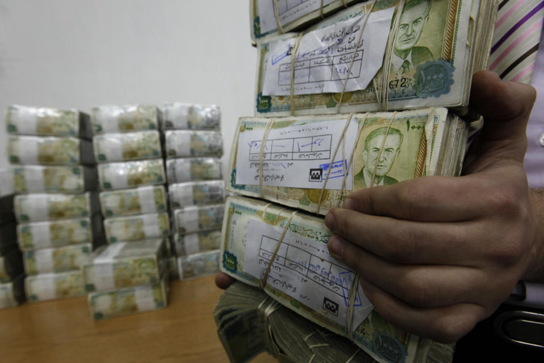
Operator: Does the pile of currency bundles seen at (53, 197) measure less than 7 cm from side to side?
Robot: No.
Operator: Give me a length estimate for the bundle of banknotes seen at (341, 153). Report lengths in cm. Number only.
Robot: 16.4
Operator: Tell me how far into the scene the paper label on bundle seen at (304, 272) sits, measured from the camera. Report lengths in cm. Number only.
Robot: 20.4
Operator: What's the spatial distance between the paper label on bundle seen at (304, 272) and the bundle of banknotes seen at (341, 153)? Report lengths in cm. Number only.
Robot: 9.0
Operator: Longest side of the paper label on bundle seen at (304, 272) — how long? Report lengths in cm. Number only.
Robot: 10.6
